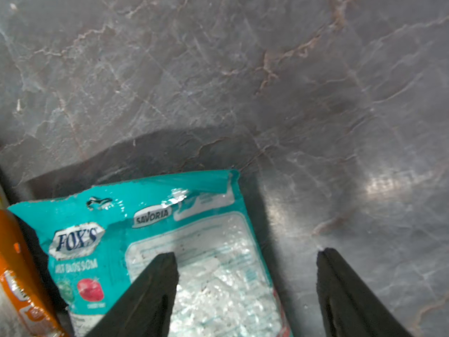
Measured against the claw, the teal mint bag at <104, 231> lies left.
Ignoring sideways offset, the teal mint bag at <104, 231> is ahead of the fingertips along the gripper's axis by 2 cm.
